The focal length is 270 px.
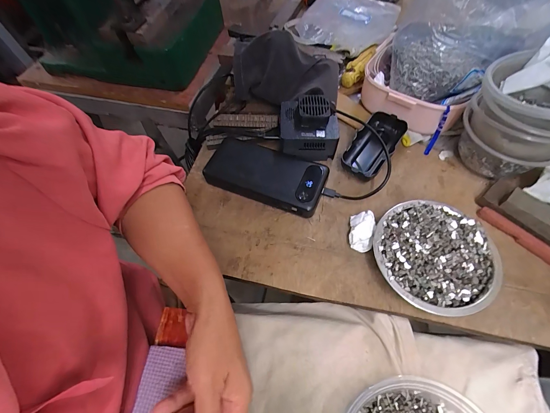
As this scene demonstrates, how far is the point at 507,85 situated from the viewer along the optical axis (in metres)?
0.311

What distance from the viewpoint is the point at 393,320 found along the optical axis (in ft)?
0.994

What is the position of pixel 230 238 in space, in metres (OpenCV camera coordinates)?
(-0.054, 0.039, 0.330)

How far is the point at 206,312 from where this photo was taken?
0.239 m

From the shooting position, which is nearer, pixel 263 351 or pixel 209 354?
pixel 209 354

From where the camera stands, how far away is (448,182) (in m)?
0.355

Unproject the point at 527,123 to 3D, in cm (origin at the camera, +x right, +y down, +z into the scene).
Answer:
(25.2, -8.2, 27.1)

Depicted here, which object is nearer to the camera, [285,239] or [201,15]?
[285,239]

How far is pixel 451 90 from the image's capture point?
1.186 ft

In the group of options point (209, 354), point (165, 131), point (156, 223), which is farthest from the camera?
point (165, 131)

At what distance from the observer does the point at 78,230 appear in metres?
0.229

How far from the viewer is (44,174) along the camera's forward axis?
19.0 centimetres

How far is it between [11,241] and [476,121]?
44.9 cm

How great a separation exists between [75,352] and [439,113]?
0.471 metres

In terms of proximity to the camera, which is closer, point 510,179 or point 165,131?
point 510,179

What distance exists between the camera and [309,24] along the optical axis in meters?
0.454

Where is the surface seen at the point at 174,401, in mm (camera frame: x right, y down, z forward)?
(-88, 170, 239)

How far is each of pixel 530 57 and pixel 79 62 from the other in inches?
29.90

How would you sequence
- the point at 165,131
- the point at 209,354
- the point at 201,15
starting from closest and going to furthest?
the point at 209,354, the point at 201,15, the point at 165,131

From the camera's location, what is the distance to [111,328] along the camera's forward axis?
0.279 meters

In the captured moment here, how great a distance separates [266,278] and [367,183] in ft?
0.585

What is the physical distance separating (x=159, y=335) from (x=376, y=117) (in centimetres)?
39.4

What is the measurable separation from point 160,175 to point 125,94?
0.344 metres
